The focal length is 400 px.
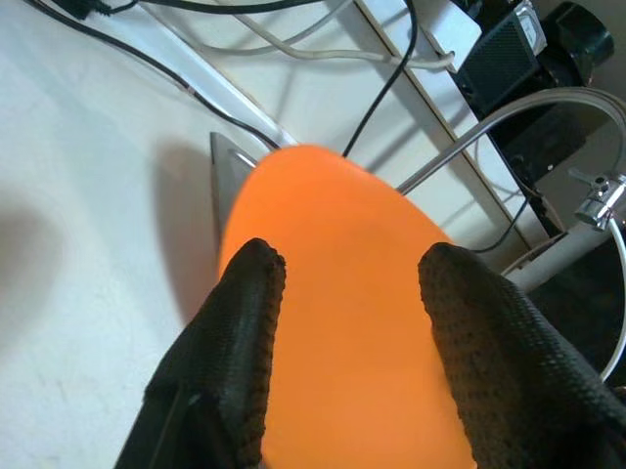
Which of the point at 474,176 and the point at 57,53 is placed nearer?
the point at 57,53

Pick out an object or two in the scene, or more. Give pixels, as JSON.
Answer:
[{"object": "plate", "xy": [363, 294]}]

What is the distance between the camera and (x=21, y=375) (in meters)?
0.134

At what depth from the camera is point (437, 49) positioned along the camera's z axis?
0.463 m

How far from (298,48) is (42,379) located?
42.6 cm

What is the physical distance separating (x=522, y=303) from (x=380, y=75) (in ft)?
1.623

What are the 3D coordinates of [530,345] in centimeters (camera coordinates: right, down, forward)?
(3.4, 1.7, 6.2)

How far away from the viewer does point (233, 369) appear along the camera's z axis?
6.1 centimetres

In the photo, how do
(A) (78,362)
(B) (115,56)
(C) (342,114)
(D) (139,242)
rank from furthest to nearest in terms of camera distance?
1. (C) (342,114)
2. (B) (115,56)
3. (D) (139,242)
4. (A) (78,362)

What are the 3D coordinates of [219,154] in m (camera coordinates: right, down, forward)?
(-0.095, -0.082, 0.387)

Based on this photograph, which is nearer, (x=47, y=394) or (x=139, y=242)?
(x=47, y=394)

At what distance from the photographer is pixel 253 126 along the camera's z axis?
497 mm

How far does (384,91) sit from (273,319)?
396mm

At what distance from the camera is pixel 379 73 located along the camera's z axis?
1.666 feet

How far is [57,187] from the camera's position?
20.3 centimetres

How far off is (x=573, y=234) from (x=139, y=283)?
71.6 centimetres

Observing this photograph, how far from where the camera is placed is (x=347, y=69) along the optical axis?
0.494 metres

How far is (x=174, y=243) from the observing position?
9.72 inches
